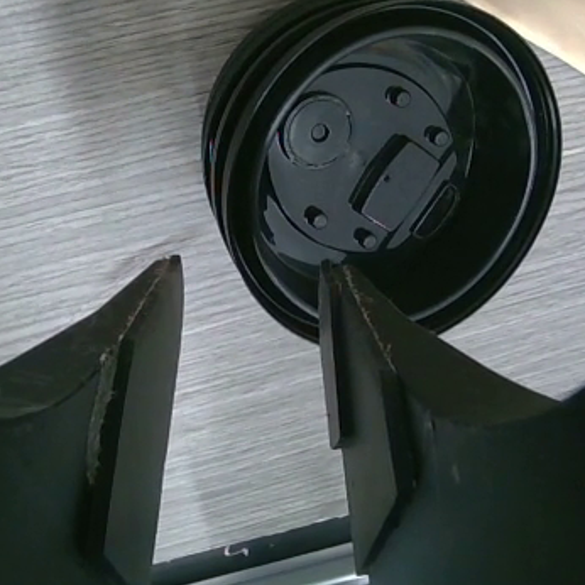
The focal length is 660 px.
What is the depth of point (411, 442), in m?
0.067
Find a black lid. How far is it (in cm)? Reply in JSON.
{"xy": [382, 125], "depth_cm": 17.2}
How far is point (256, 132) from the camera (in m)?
0.153
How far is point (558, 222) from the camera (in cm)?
24.0
